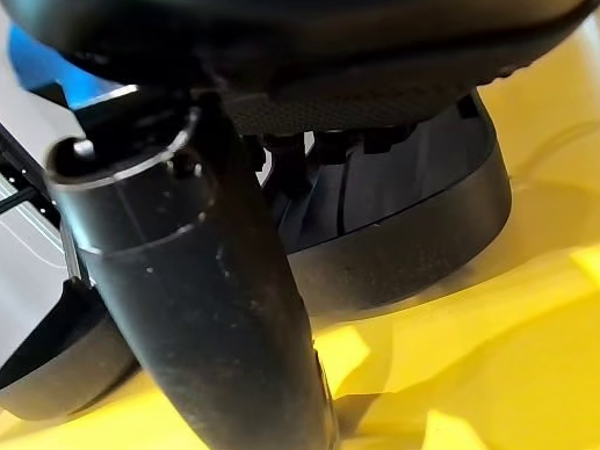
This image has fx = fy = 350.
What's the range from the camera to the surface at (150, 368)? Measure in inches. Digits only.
2.4
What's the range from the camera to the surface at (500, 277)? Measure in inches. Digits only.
5.6
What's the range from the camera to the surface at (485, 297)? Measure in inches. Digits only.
5.4
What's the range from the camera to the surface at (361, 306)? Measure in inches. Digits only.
5.6
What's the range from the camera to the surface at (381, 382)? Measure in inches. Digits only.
5.0
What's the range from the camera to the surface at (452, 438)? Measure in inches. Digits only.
4.1
